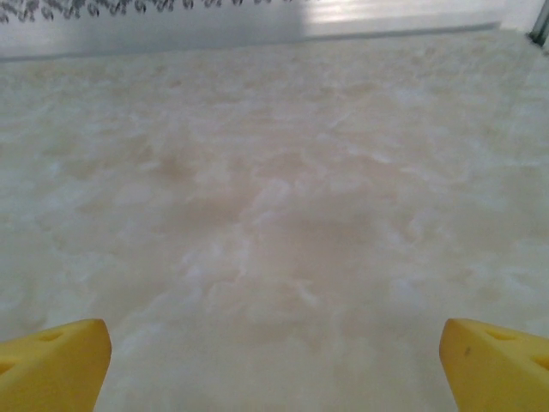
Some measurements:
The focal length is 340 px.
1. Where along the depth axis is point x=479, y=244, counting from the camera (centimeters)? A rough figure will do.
19 centimeters.
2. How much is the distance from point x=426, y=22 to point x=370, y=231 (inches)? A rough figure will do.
13 inches.
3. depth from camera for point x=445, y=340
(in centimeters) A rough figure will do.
9 centimeters.
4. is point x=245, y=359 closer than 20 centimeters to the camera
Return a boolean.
True
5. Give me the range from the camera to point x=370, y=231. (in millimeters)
202 millimeters.
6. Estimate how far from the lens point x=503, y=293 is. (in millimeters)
169 millimeters.
